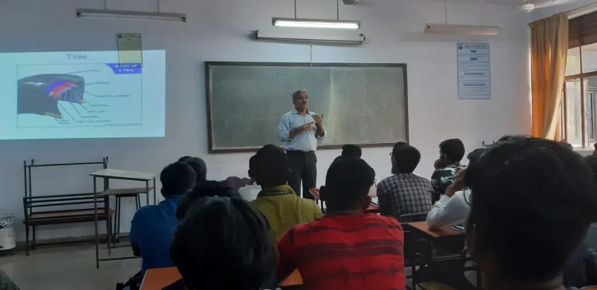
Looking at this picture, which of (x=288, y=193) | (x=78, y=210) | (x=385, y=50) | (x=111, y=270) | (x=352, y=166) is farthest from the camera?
(x=385, y=50)

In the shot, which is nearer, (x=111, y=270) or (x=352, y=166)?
(x=352, y=166)

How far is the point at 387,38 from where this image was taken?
225 inches

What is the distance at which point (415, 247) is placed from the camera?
9.08ft

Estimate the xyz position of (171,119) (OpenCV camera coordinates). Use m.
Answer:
(-1.56, -0.31, 5.11)

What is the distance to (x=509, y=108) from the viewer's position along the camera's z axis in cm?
619

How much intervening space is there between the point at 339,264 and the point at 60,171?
4.57m

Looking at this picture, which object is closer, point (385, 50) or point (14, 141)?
point (14, 141)

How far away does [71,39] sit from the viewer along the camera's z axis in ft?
16.0

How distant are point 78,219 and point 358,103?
11.8 ft

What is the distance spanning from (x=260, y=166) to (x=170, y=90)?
335 cm

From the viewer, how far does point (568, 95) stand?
5.94 metres

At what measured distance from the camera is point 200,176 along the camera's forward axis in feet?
10.4

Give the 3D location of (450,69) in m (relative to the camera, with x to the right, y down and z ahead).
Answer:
(2.16, -1.08, 5.96)

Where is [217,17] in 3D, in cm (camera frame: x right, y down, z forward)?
(-101, -159, 521)

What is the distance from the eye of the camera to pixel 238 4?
207 inches

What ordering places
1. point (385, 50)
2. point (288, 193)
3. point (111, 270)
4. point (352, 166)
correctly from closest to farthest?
point (352, 166) → point (288, 193) → point (111, 270) → point (385, 50)

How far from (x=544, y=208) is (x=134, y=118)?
496cm

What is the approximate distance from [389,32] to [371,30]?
10.1 inches

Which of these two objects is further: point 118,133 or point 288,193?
point 118,133

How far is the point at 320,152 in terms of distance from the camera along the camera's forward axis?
5504 millimetres

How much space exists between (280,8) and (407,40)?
5.96 ft

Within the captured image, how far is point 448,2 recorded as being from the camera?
596 centimetres
